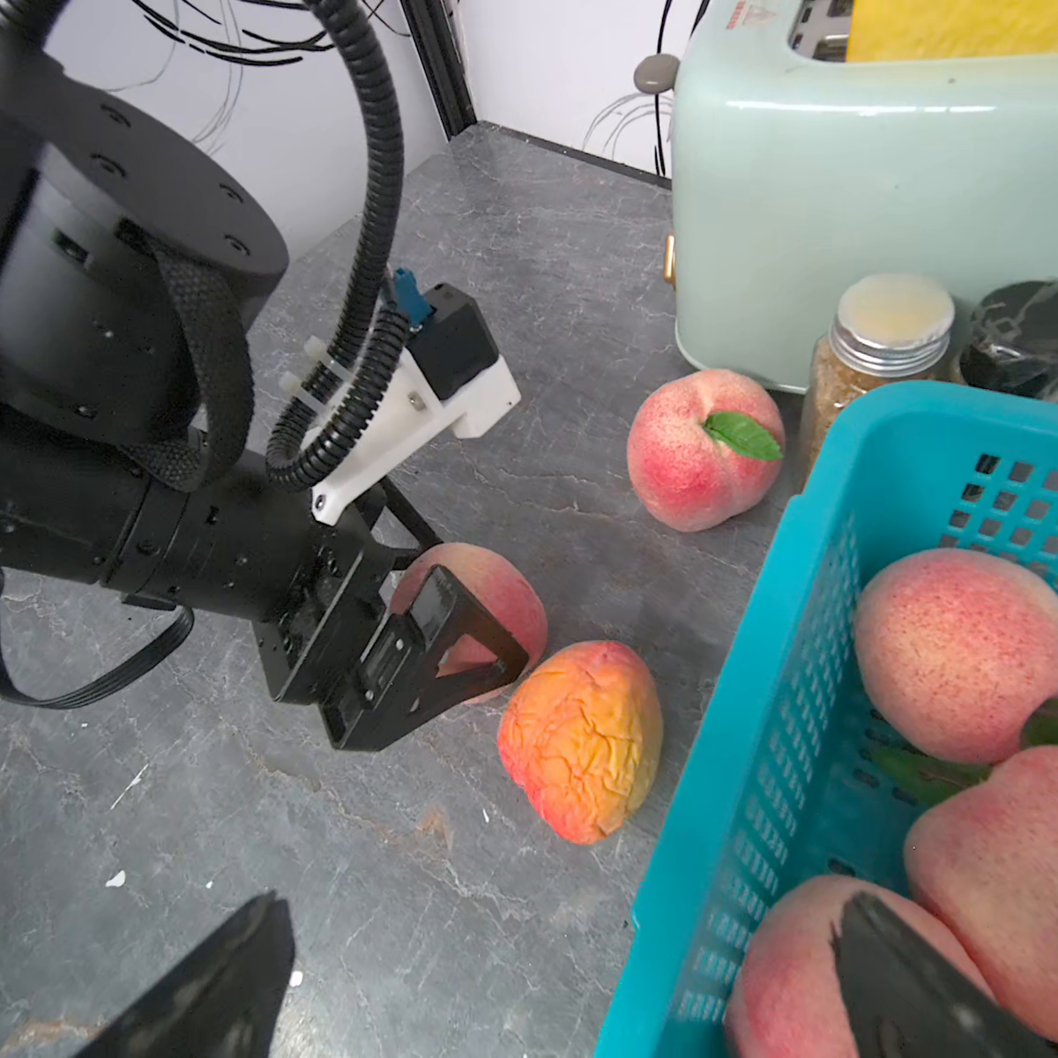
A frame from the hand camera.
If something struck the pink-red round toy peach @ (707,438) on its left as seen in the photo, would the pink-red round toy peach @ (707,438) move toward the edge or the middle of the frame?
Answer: The edge.
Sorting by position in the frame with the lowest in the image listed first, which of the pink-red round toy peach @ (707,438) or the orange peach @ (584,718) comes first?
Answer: The orange peach.
